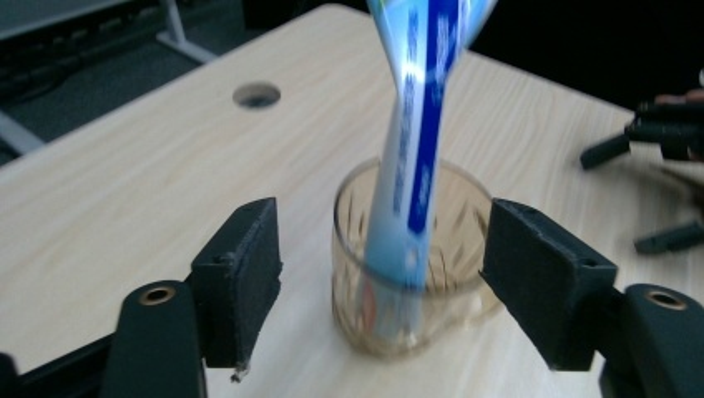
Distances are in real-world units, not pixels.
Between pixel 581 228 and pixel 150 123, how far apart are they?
0.397 m

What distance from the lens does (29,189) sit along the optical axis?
0.276 m

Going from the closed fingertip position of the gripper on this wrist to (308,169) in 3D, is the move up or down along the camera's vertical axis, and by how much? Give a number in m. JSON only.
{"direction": "up", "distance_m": 0.033}

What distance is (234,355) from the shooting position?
7.1 centimetres

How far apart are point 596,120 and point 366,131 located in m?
0.268

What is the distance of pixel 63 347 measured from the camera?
206mm

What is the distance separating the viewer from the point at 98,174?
0.291 meters

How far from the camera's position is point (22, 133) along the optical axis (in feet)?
4.125

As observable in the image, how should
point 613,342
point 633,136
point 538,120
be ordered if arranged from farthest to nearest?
point 538,120 → point 633,136 → point 613,342

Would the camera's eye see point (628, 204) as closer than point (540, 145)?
Yes

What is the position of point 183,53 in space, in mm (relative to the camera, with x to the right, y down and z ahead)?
(-784, -677, 1665)

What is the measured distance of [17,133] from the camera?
1.255 meters

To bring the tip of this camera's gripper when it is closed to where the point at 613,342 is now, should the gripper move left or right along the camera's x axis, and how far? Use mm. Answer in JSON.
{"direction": "right", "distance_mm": 39}

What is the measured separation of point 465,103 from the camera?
1.327 ft

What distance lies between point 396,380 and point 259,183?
0.593ft

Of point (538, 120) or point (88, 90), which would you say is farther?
point (88, 90)

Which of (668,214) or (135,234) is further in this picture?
(668,214)

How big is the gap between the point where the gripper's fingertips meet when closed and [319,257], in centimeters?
15.3

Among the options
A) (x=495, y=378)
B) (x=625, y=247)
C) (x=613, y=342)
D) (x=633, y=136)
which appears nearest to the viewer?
(x=613, y=342)

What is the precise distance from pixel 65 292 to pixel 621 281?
1.273 ft

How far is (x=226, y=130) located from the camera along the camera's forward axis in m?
0.338

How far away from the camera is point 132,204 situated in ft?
0.901

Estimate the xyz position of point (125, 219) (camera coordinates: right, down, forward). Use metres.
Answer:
(-0.168, 0.015, 0.265)

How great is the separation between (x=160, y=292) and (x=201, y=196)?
236 millimetres

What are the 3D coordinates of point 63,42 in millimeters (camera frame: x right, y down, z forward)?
(-1315, -718, 1632)

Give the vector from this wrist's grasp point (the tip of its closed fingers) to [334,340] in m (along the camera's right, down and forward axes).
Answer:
(-0.020, 0.080, 0.109)

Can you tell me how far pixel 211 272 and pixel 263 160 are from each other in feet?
0.856
